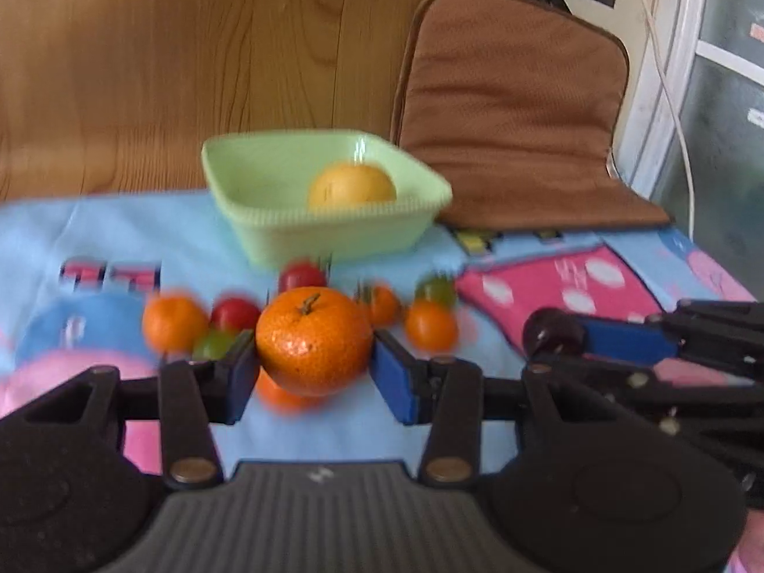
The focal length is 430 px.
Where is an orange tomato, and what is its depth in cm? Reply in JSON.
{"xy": [430, 326], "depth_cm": 23.5}
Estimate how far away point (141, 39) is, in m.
0.355
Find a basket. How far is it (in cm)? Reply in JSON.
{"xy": [259, 177], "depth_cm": 40.3}
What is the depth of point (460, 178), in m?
0.452
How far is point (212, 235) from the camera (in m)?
0.339
